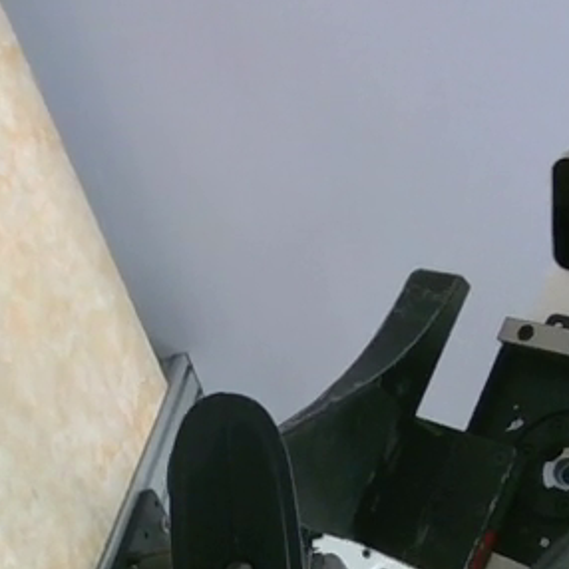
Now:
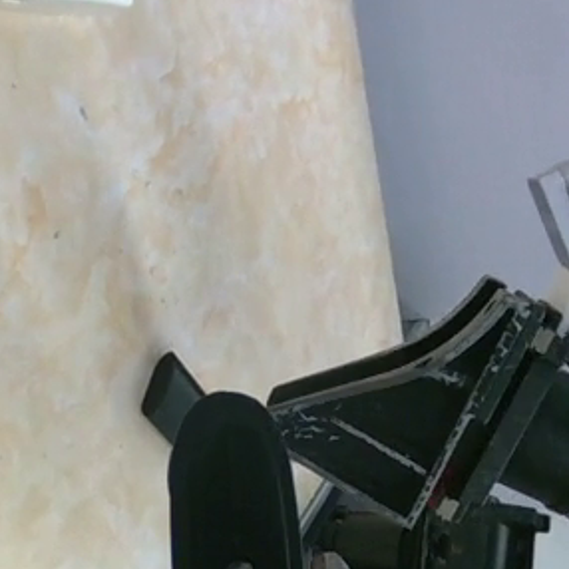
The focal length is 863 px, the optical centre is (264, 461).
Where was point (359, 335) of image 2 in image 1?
[115, 385]
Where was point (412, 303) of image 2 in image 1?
[166, 341]
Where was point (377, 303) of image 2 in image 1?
[127, 350]
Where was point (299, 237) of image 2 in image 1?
[27, 307]
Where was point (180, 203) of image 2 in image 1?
out of view
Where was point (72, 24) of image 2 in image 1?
out of view
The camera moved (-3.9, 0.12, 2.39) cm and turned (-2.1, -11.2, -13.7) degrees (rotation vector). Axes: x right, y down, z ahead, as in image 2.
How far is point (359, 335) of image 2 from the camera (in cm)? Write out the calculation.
In image 1: (115, 385)
Lens distortion: small
With the camera's turn undone = (115, 385) rotated by (2.1, 11.2, 13.7) degrees = (309, 341)
Parallax in x = 309 - 359 = -50 px
Pixels from centre = 309 - 264 = 45 px
Depth = (focal length * move right - pixels from centre * move ahead) / parallax = (863 * (-3.9) - 45 * 2.39) / (-50) = (-3365.7 - 107.55) / (-50) = -3473.25 / (-50) = 69.5 cm
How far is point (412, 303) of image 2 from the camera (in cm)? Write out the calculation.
In image 1: (166, 341)
Lens distortion: small
With the camera's turn undone = (166, 341) rotated by (2.1, 11.2, 13.7) degrees = (369, 309)
Parallax in x = 369 - 412 = -43 px
Pixels from centre = 369 - 264 = 105 px
Depth = (focal length * move right - pixels from centre * move ahead) / parallax = (863 * (-3.9) - 105 * 2.39) / (-43) = (-3365.7 - 250.95) / (-43) = -3616.65 / (-43) = 84.1 cm
